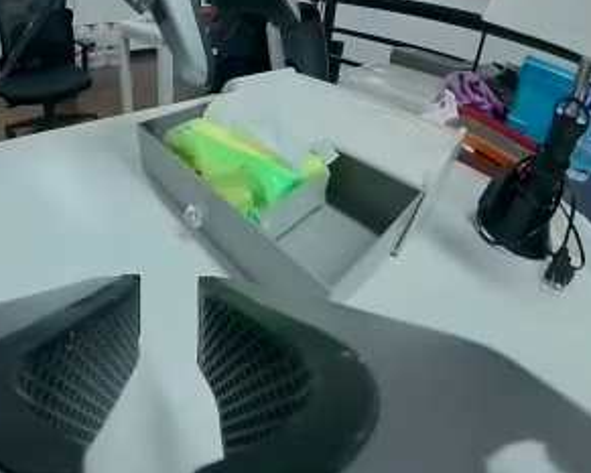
Operator: Which is farther away in this picture, pixel (360, 100) or the container at pixel (374, 195)?
a) pixel (360, 100) b) the container at pixel (374, 195)
Robot: a) pixel (360, 100)
Operator: What is the Euclidean distance between the container at pixel (374, 195) and pixel (285, 220)?
a) 82 mm b) 149 mm c) 45 mm
Robot: a) 82 mm
Operator: Tell me how far into the scene pixel (102, 169) sits, measured from the camera.
a) 583 mm b) 279 mm c) 403 mm
Robot: b) 279 mm
Operator: What's the camera's distance to pixel (104, 189)?
a) 25 mm b) 54 mm c) 261 mm d) 119 mm
Robot: c) 261 mm
Operator: Depth to pixel (37, 240), please.
a) 197 mm b) 285 mm
Robot: a) 197 mm
Operator: What depth would a depth sensor at the camera report for pixel (198, 220)?
a) 86 mm b) 142 mm c) 235 mm d) 389 mm
Robot: c) 235 mm
Operator: Looking at this photo, what's the depth of pixel (285, 220)?
a) 261 mm b) 145 mm
Robot: a) 261 mm
